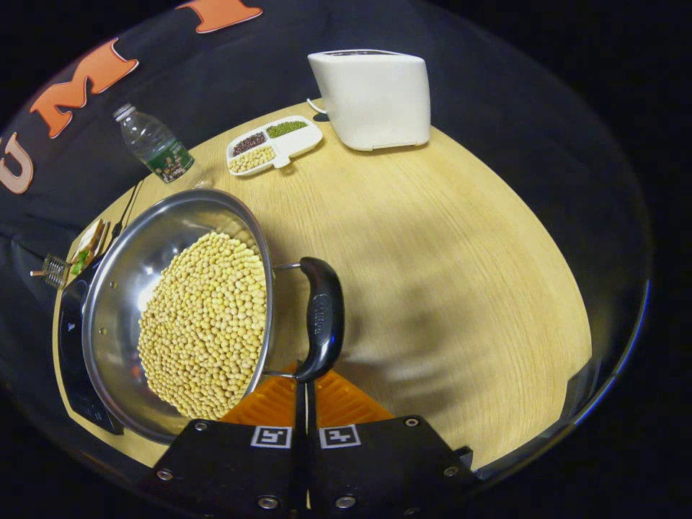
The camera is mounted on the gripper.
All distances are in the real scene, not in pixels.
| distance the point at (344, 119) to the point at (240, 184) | 6.2 inches |
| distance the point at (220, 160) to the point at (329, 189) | 9.2 inches |
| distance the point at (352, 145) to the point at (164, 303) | 11.5 inches |
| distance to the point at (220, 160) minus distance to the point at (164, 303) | 5.3 inches |
